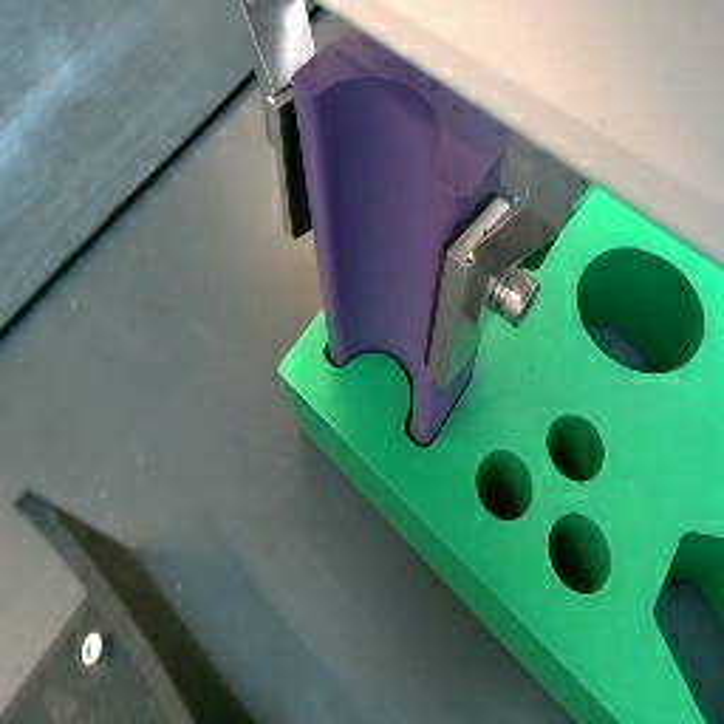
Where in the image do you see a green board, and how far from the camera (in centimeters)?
(606,428), 18.6 centimeters
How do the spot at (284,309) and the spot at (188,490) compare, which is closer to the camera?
The spot at (188,490), I think.
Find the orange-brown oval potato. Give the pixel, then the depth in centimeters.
I can't find the orange-brown oval potato in this picture.
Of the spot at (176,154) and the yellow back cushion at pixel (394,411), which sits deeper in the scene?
I don't see a yellow back cushion.
